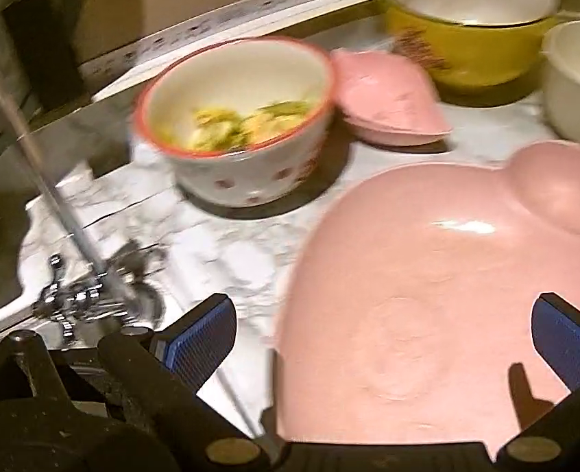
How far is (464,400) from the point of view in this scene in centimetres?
21.3

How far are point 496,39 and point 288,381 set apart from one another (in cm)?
23.9

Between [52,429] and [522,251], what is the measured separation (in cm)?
24.5

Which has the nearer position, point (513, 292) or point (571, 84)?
point (513, 292)

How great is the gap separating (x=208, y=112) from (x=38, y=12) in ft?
0.445

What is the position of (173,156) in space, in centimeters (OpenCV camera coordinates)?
(-6.2, -4.0, 26.2)

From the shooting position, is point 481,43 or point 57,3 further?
point 481,43

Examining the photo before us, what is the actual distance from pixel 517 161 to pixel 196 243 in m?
0.192

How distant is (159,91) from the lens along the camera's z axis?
30.8 centimetres

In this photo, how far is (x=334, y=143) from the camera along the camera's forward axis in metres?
0.341

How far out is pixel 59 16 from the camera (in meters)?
0.253

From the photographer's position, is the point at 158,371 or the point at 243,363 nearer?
the point at 158,371

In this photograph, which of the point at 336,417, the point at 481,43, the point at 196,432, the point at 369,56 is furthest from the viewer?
the point at 369,56

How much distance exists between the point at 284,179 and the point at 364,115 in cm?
9.3

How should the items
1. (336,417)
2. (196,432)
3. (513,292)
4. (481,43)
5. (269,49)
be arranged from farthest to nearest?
(269,49), (481,43), (513,292), (336,417), (196,432)

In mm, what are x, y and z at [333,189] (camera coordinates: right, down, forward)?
(27, -28, 315)

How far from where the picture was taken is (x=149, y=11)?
318 mm

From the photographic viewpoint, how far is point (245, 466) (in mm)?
62

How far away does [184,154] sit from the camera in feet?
0.849

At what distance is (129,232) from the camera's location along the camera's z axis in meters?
0.317

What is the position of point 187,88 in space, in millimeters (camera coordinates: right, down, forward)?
(-70, -95, 325)

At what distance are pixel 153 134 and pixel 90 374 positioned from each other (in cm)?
21.0

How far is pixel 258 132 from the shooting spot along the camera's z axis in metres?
0.330
